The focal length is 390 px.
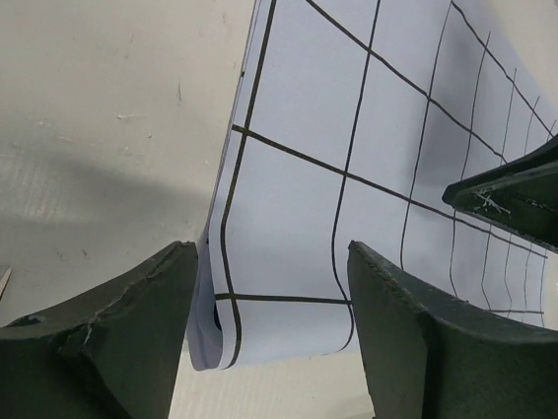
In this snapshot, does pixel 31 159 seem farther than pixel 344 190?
No

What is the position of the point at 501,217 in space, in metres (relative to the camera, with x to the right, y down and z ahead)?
(0.150, 0.005, 0.263)

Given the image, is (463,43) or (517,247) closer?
(463,43)

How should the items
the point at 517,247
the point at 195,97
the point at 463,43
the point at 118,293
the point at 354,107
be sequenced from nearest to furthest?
1. the point at 118,293
2. the point at 195,97
3. the point at 354,107
4. the point at 463,43
5. the point at 517,247

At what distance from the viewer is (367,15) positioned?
0.245m

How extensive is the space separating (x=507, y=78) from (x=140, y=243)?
1.383 feet

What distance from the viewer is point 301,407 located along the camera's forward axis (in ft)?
0.779

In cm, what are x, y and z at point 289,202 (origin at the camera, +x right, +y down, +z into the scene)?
(0.6, -0.4, 21.5)

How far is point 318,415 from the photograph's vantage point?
250 millimetres

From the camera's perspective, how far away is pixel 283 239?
21.4 centimetres

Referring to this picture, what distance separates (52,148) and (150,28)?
2.45 inches

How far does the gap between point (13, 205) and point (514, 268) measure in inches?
20.82

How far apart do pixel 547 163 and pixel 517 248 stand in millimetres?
264

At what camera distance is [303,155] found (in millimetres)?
219

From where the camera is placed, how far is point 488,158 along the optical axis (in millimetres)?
395

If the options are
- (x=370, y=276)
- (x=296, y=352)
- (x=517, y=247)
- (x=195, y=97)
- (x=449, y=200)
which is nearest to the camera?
(x=370, y=276)

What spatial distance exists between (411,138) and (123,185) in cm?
22.0

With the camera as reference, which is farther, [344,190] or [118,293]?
[344,190]

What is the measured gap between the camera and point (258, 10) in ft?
0.619

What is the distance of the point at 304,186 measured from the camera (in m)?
0.221

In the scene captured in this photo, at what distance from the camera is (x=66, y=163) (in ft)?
0.453

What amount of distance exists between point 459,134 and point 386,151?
117 mm

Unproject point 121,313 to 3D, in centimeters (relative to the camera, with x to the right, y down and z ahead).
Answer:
(-3.3, 2.2, 8.0)
